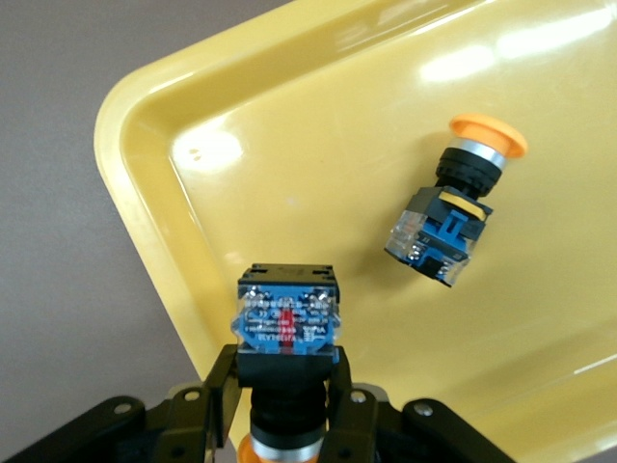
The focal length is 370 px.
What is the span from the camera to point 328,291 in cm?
12.8

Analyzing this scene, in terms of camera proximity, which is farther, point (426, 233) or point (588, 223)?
point (588, 223)

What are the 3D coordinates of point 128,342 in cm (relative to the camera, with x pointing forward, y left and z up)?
(21.1, 10.4, -6.3)

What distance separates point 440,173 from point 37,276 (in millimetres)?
223

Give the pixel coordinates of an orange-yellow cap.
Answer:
[250, 452]

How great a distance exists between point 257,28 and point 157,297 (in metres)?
0.148

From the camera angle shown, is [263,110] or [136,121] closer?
[136,121]

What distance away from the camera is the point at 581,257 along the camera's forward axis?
0.211m

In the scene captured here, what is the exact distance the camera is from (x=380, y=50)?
0.195 m

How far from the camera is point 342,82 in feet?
0.645

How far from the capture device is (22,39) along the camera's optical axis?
0.193 metres

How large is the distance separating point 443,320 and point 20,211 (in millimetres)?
243

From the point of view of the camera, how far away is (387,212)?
0.205 m

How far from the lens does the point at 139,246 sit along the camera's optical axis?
176 millimetres

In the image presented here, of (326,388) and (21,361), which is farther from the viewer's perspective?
(21,361)

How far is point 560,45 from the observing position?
0.197 metres

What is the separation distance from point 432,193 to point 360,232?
0.155 ft

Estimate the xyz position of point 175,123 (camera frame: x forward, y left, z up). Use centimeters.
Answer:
(19.0, 6.9, 5.6)
